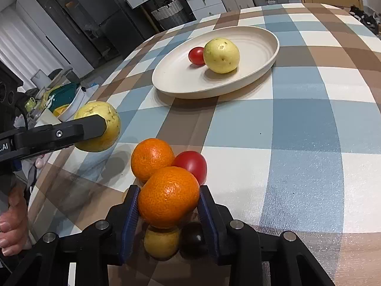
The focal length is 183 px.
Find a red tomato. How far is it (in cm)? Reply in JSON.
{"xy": [190, 164], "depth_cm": 15.1}
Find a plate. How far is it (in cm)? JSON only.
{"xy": [257, 39], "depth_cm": 25.2}
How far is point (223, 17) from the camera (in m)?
0.441
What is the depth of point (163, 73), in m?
0.307
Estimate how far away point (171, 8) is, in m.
1.679
